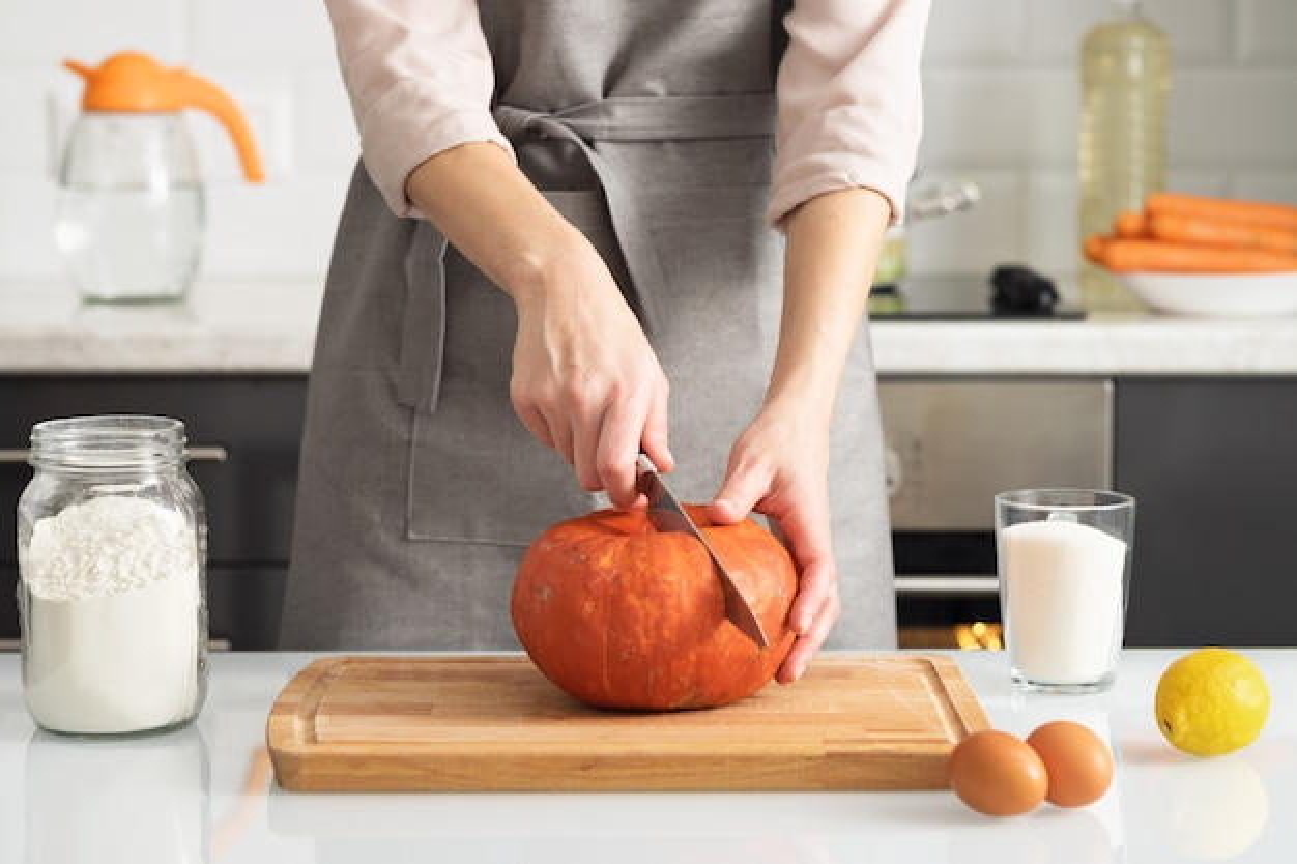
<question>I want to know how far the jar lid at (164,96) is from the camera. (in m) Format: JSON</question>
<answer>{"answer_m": 3.17}</answer>
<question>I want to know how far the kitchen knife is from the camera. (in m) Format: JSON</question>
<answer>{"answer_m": 1.80}</answer>
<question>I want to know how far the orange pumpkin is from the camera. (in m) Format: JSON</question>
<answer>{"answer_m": 1.78}</answer>
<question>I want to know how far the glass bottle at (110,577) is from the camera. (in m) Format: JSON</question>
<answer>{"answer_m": 1.78}</answer>
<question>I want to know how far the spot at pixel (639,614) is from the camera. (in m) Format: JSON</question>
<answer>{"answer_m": 1.78}</answer>
